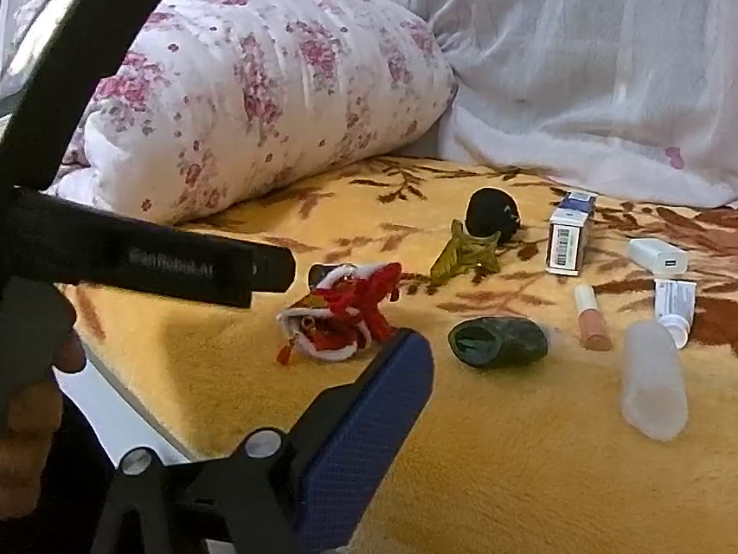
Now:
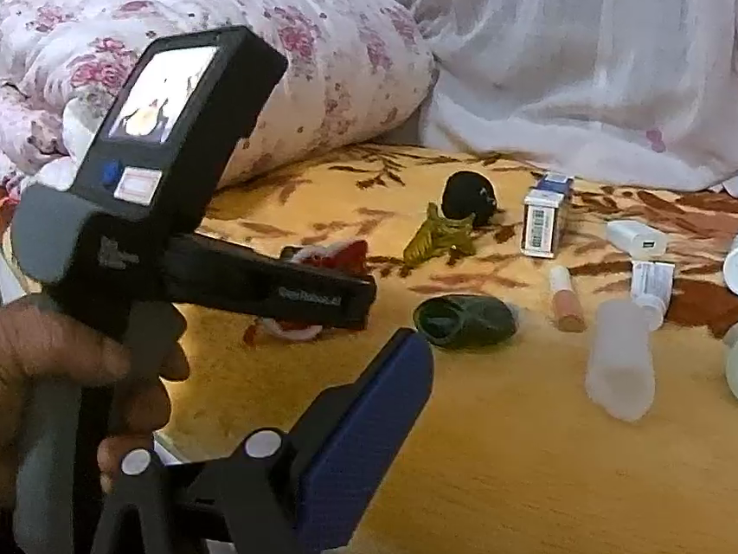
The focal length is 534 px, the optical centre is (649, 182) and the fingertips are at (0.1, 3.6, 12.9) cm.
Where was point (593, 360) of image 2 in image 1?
[627, 381]
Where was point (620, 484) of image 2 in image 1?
[655, 501]
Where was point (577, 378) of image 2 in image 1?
[610, 399]
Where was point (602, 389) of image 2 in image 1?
[637, 410]
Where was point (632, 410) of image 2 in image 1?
[667, 431]
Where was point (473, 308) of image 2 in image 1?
[508, 330]
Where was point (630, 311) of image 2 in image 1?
[658, 332]
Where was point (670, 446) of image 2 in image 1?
[698, 463]
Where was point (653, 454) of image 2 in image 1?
[683, 471]
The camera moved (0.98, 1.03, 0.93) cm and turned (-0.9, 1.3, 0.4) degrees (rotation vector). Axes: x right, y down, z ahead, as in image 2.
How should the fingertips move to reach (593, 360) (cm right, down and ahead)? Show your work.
Match in image 1: (627, 381)
Lens distortion: small
With the camera's turn undone = (627, 381) rotated by (0.9, -1.3, -0.4) degrees = (616, 372)
Disparity in x = 616 − 593 = 23 px
Pixels from centre = 616 − 649 = -33 px
Depth = (focal length × move right − pixels from centre × move ahead) / disparity = (534 × 0.98 − (-33) × 0.93) / 23 = (523.32 − (-30.69)) / 23 = 554.01 / 23 = 24.1 cm
Right of the camera ≈ -2.6 cm
Down from the camera ≈ 8.4 cm
From the fingertips = (right, down, depth) − fingertips = (-2.6, 8.4, 24.1) − (0.1, 3.6, 12.9) = (-2.7, 4.8, 11.2) cm
Between the fingers? no
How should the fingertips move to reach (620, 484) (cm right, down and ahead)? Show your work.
Match in image 1: (655, 501)
Lens distortion: too large to triangulate
Depth by eye ≈ 17.7 cm
Right of the camera ≈ -1.1 cm
Down from the camera ≈ 11.3 cm
From the fingertips = (right, down, depth) − fingertips = (-1.1, 11.3, 17.7) − (0.1, 3.6, 12.9) = (-1.2, 7.7, 4.8) cm
Between the fingers? no
